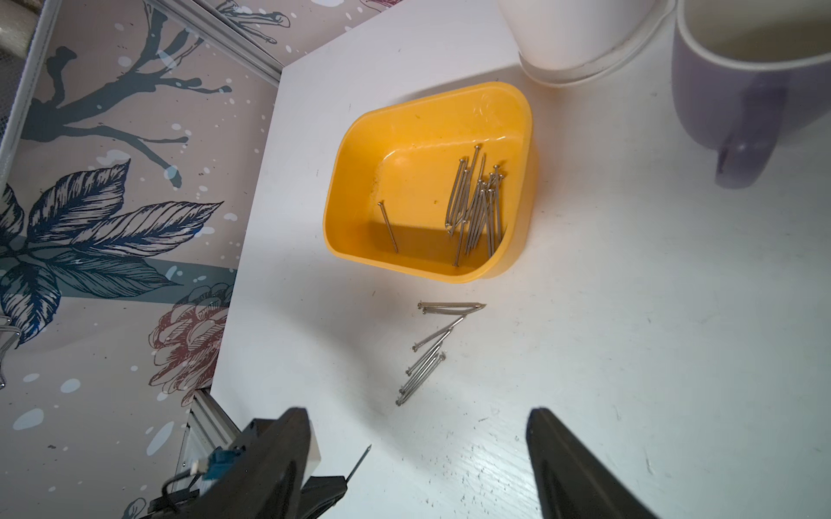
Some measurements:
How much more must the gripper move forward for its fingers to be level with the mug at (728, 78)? The mug at (728, 78) is 9 centimeters ahead.
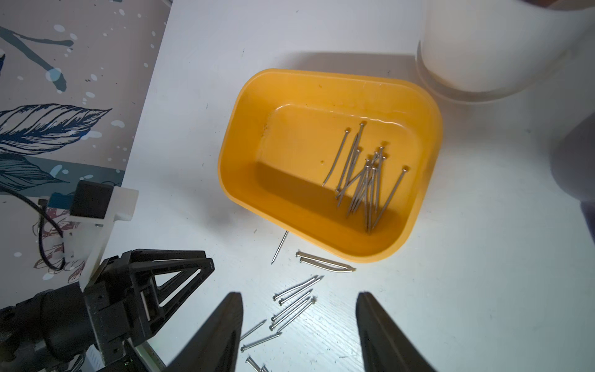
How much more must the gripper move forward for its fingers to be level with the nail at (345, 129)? The nail at (345, 129) is 21 centimeters ahead.
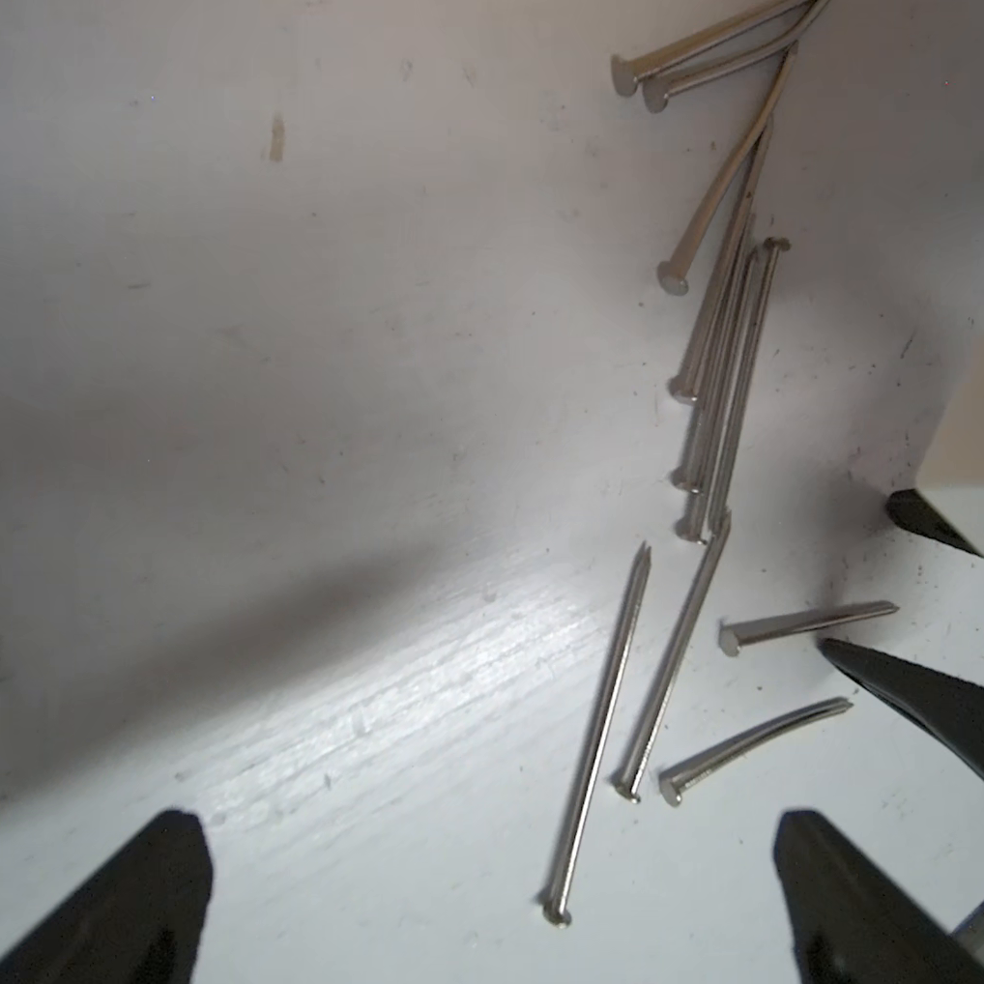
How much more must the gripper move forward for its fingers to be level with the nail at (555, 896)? The nail at (555, 896) is 4 centimeters ahead.
